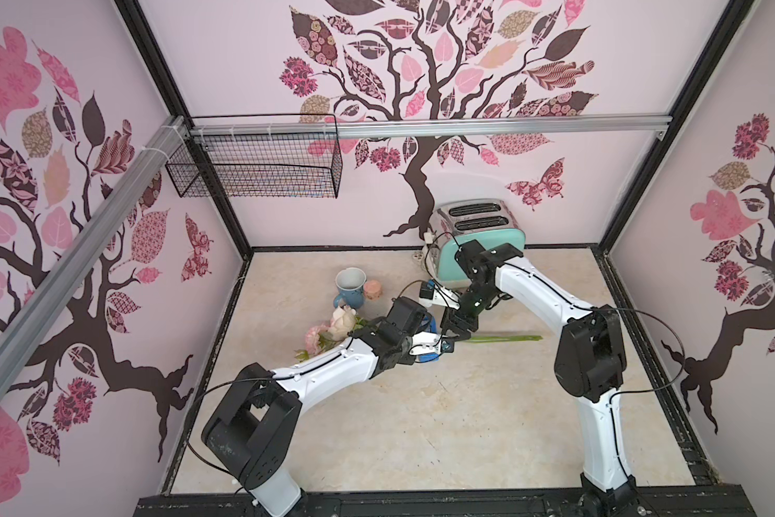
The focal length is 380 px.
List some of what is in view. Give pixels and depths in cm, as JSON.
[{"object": "black wire basket", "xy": [242, 163], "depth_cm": 122.7}]
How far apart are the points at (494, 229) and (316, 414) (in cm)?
65.0
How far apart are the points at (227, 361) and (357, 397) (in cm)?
36.1
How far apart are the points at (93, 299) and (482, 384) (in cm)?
81.8
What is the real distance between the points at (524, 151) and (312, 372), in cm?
83.3
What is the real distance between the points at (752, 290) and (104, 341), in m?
1.26
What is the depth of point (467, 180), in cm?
110.0
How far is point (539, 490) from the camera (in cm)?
80.4
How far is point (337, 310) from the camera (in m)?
0.86
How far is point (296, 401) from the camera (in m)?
0.46
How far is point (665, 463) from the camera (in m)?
0.82
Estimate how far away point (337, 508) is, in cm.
76.5
